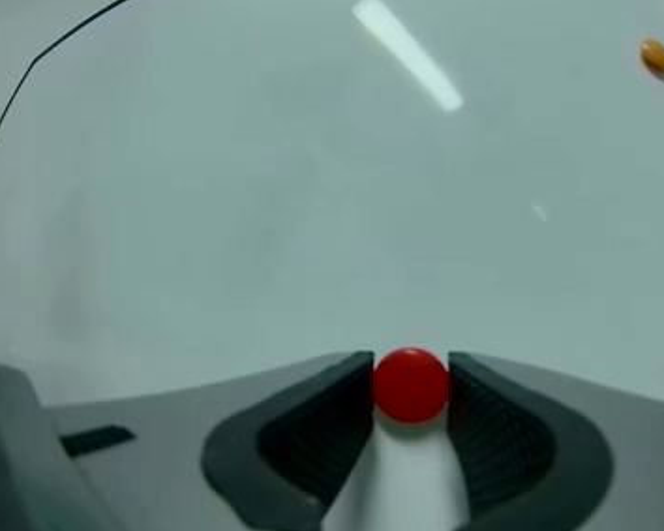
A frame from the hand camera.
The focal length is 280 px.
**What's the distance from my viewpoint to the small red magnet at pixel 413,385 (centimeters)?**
10.7cm

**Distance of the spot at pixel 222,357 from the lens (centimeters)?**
14.9cm

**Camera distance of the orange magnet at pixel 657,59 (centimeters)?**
8.0cm

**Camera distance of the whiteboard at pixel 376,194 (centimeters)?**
13.6cm

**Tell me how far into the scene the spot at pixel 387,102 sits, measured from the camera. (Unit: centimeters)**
14.2cm

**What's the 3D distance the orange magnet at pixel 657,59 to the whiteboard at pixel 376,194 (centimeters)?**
23.9cm

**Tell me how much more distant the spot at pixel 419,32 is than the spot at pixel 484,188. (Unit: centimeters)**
2.3cm

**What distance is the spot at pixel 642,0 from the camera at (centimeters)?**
8.3cm

